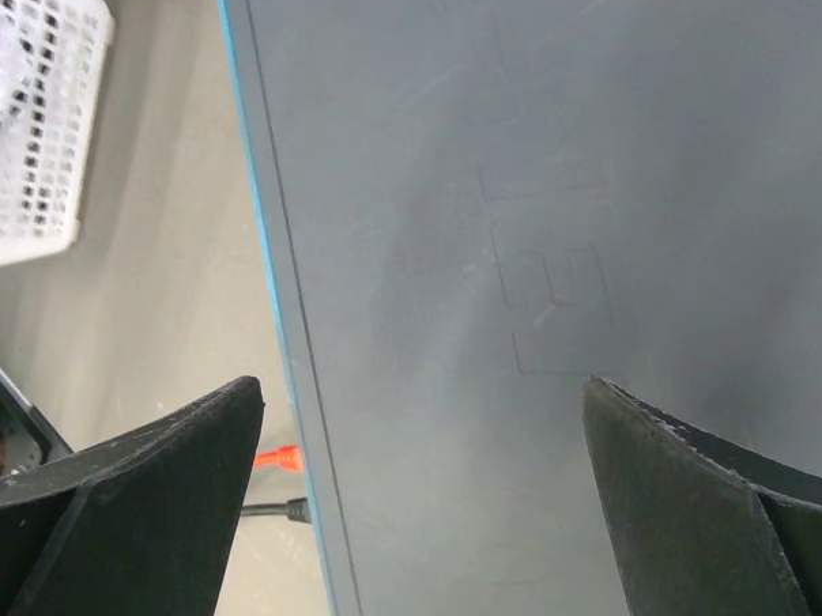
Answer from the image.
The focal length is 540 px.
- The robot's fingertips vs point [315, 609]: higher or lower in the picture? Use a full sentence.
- In the picture, the robot's fingertips appear higher than point [315, 609].
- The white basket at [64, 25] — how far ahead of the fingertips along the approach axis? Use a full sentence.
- The along-axis distance from the fingertips to the white basket at [64, 25] works out to 30.3 centimeters.
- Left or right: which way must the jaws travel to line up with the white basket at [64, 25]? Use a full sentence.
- With respect to the fingers, the white basket at [64, 25] is located on the left.
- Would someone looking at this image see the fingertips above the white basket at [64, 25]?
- No.
